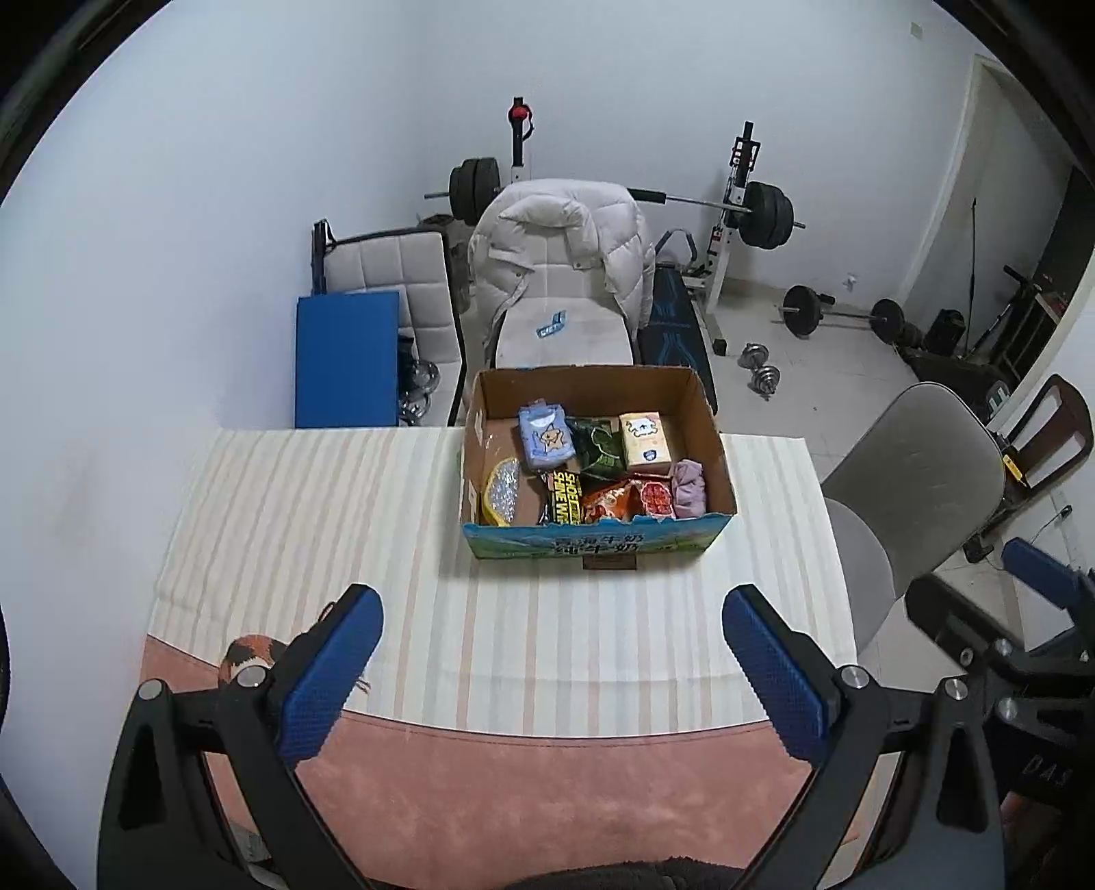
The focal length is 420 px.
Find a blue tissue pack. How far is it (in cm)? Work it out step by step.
Position in the image: (544, 438)
Edges: (521, 441), (569, 429)
Apparent size = √((569 − 521)² + (441 − 429)²) = 49 px
Actual size ≈ 7.5 cm
Depth = focal length × actual size / apparent size = 420 × 7.5 / 49 = 64.3 cm
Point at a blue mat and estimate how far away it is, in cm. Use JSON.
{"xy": [345, 355], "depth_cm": 98.2}
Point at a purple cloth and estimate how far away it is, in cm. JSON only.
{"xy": [689, 488], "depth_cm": 55.0}
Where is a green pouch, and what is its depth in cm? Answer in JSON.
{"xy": [598, 445], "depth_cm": 59.6}
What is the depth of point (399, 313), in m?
1.096
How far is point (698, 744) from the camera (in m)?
0.412
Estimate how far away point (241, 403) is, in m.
0.755
